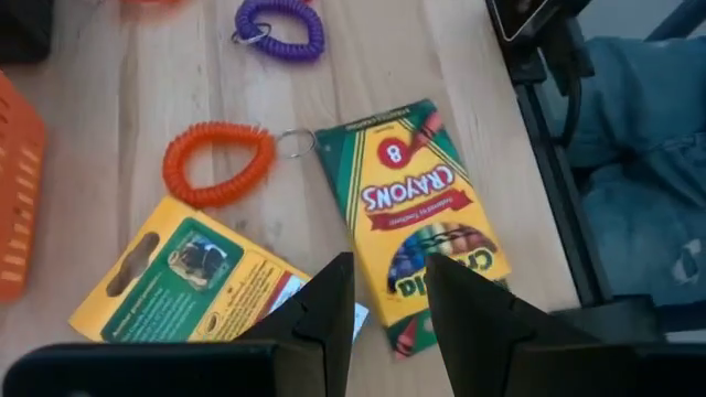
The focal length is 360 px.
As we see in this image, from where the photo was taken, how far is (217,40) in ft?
0.691

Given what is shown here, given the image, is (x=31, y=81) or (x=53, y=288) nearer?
(x=53, y=288)

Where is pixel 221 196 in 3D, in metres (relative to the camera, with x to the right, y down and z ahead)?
(-0.067, -0.003, 0.178)

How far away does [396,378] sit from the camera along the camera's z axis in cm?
17.1

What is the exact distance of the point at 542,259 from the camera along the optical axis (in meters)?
0.195

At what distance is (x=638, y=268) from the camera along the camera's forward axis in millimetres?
459

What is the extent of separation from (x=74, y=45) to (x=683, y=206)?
651 mm

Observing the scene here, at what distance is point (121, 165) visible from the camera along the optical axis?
18.4 cm

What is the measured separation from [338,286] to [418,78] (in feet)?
0.565

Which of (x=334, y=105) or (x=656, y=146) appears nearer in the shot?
(x=334, y=105)

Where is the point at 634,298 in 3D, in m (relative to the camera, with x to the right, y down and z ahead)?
(0.149, 0.051, 0.189)

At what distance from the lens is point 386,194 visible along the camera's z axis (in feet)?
0.591

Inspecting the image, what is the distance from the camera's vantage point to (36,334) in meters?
0.160

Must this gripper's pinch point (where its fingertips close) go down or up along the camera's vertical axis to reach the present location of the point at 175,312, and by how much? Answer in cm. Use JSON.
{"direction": "down", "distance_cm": 3.0}

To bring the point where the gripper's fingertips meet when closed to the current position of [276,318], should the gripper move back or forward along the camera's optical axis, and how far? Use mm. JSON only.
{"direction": "back", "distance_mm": 43}

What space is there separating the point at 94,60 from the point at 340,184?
0.517ft

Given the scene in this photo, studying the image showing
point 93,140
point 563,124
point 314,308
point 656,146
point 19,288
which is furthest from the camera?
point 656,146

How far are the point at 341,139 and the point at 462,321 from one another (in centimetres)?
12.8

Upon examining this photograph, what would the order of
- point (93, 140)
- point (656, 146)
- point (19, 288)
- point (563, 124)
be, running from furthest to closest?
1. point (656, 146)
2. point (563, 124)
3. point (93, 140)
4. point (19, 288)

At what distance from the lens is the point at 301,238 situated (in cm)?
18.4

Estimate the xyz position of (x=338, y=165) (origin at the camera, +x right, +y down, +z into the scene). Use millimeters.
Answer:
(-9, -19, 184)

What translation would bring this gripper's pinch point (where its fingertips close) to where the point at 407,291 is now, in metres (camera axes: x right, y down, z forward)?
(0.014, 0.023, 0.058)

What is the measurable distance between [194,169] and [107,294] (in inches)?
2.78

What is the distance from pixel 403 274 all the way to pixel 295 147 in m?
0.089

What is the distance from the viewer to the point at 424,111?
19.8cm

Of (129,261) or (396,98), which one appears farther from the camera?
(396,98)

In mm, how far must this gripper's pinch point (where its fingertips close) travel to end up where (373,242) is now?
64
